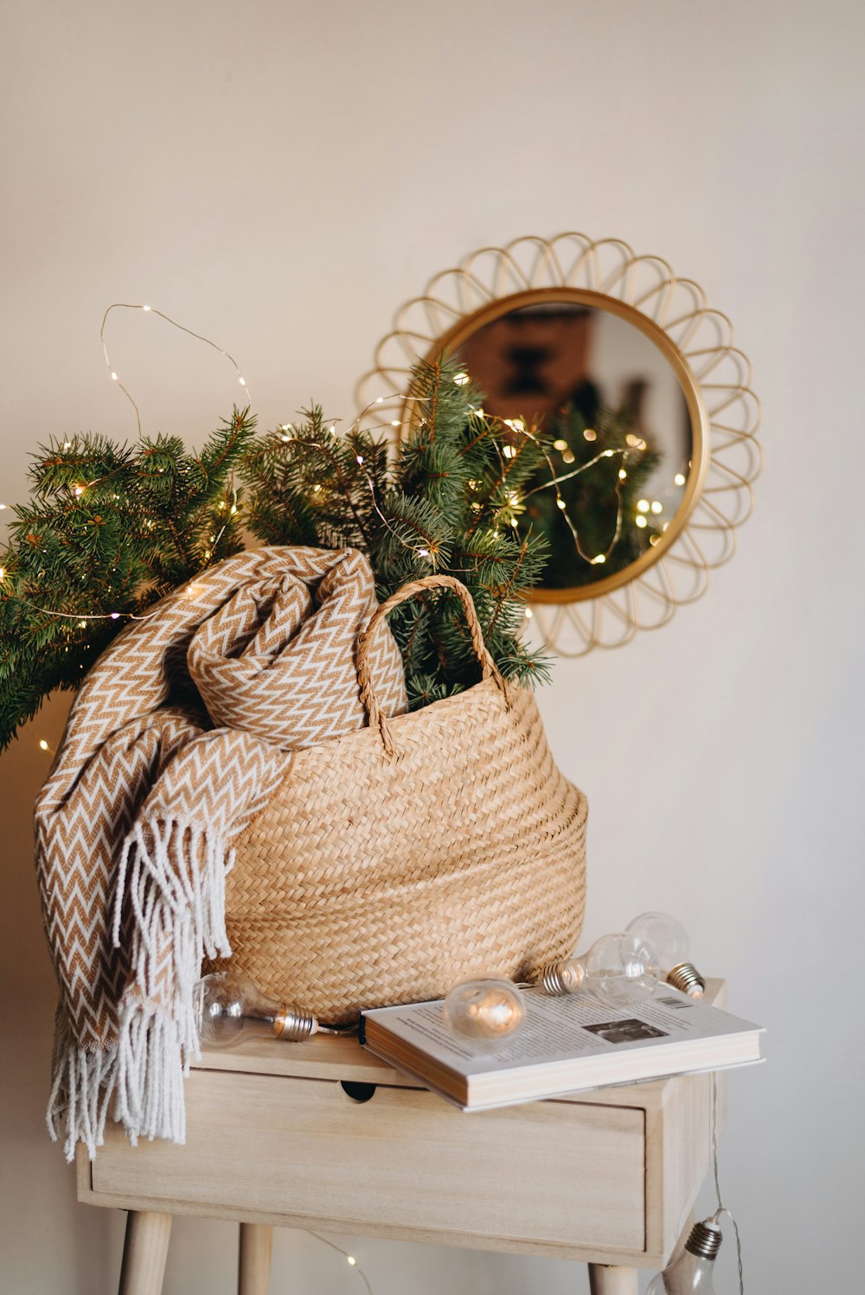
1. I'd like to know the width of the woven straw basket at pixel <412, 852>. (Unit: cm)
around 27.1 cm
2. wondering how long the open book at pixel <560, 1047> is
(Unit: cm)
around 25.5 cm
3. What's the spatial distance between the chevron patterned throw blanket at pixel <182, 812> and the open book at pixel <560, 1047> (cm)?
around 29.7 cm
4. From this vantage point, how far off is the woven straw basket at pixel <412, 852> (cm)?
around 113.9 cm
